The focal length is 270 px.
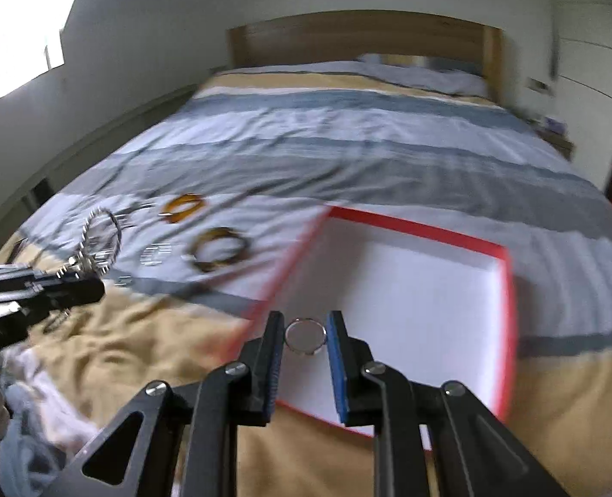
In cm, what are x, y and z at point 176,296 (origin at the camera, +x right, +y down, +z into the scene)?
(-14.1, 5.3, 26.1)

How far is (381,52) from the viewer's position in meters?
1.26

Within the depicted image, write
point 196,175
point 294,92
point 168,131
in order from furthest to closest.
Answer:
point 294,92 > point 168,131 > point 196,175

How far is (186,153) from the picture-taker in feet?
1.97

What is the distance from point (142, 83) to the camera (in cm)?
129.6

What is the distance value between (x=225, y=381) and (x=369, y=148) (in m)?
0.52

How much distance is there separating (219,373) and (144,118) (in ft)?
6.52

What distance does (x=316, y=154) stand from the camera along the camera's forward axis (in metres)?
0.50

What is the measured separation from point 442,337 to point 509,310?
0.07 m

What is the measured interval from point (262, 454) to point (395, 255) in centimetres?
23.3

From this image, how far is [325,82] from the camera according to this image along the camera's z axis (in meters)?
1.12

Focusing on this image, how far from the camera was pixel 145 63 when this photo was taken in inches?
49.03

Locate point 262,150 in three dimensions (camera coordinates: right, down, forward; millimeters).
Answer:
(-95, -213, 540)

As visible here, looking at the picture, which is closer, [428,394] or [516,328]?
[428,394]

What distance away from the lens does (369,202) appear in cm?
35.5

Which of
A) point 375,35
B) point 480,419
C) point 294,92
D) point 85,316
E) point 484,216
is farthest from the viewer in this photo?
point 375,35

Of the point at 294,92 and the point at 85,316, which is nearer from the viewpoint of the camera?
the point at 85,316

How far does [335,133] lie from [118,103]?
1543 mm

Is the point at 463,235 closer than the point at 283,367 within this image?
No

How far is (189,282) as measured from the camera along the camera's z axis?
0.27 m

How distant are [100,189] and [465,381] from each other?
81.6cm

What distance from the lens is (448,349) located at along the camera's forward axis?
19.4 centimetres

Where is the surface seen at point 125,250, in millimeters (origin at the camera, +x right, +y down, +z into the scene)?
(-280, 3, 341)
